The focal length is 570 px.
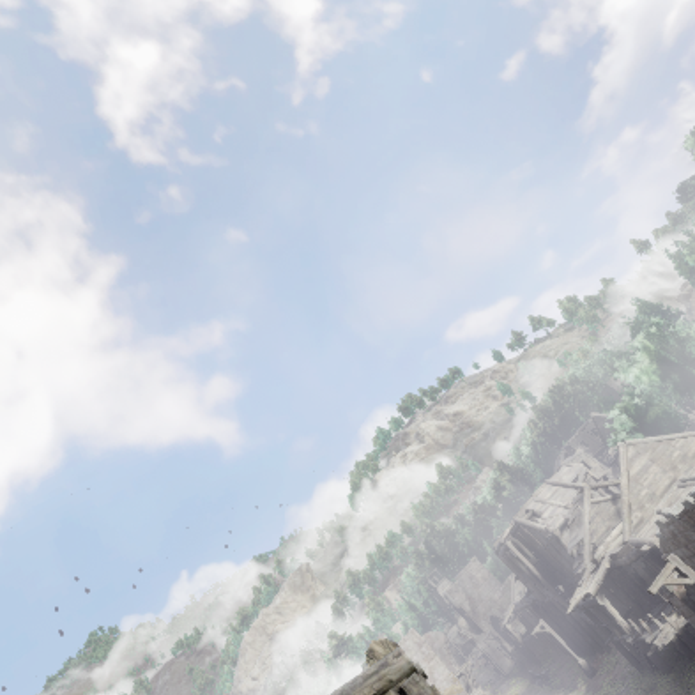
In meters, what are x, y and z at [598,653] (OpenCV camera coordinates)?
(20.57, 24.71, 53.32)

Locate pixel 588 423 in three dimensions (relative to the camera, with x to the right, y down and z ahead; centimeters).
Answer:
(3000, 863, 7641)

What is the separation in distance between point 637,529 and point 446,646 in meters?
53.8

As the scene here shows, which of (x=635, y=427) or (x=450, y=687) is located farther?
(x=450, y=687)

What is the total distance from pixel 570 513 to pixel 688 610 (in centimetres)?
2015

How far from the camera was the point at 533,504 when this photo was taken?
54.8 meters

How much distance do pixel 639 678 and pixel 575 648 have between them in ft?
67.0

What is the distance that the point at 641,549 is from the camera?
3088cm

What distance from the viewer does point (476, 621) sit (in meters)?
79.8

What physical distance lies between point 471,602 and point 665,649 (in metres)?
47.6

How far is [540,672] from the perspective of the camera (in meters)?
65.9

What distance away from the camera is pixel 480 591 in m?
81.4

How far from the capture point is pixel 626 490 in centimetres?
3348

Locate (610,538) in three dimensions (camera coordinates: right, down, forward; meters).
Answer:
(15.82, 11.10, 37.98)

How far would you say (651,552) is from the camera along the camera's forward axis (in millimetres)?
31780

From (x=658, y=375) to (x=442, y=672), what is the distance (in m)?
32.3

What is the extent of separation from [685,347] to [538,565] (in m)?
25.3

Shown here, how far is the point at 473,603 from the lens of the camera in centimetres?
8077

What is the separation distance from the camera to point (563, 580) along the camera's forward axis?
55607 millimetres
